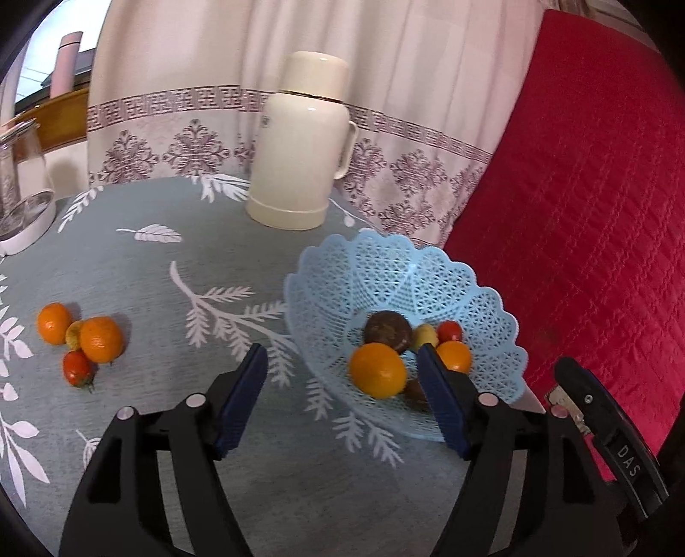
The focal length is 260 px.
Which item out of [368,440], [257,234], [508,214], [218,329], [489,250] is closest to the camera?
[368,440]

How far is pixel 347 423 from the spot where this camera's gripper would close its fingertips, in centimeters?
7.6

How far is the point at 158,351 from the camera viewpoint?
0.548 feet

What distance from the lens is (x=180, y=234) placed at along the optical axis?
281 millimetres

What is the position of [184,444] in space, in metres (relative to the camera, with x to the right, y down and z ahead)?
(-0.042, 0.044, 0.052)

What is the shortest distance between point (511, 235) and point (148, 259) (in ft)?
3.508

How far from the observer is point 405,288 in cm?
28.6

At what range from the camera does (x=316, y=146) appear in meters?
0.302

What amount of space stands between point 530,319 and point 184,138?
45.64 inches

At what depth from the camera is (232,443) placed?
67 millimetres

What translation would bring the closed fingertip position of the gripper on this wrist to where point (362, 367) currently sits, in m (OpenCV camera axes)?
(0.016, 0.025, 0.044)

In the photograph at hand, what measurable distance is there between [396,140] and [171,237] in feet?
2.075

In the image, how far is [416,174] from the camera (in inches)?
27.73

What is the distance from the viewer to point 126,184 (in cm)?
34.4

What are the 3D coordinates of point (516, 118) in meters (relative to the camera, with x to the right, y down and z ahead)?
(0.737, -0.681, 0.761)

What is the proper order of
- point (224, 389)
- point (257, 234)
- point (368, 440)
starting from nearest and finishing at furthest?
point (224, 389), point (368, 440), point (257, 234)

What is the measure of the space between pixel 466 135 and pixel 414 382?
2.851 feet

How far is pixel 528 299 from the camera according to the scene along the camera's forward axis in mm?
786

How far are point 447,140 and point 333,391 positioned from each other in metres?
0.846

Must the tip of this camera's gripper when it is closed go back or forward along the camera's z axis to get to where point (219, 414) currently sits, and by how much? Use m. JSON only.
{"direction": "back", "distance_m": 0.063}

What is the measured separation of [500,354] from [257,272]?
257 millimetres

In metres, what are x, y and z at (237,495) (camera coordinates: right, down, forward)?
(-0.061, 0.127, 0.108)

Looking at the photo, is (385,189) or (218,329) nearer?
(218,329)

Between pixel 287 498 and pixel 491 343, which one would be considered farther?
pixel 491 343

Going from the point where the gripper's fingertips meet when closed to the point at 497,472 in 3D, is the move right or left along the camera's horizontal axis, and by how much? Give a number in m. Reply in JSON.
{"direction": "right", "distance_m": 0.038}

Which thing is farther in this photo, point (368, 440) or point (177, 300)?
point (177, 300)

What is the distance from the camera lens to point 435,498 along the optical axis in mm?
127
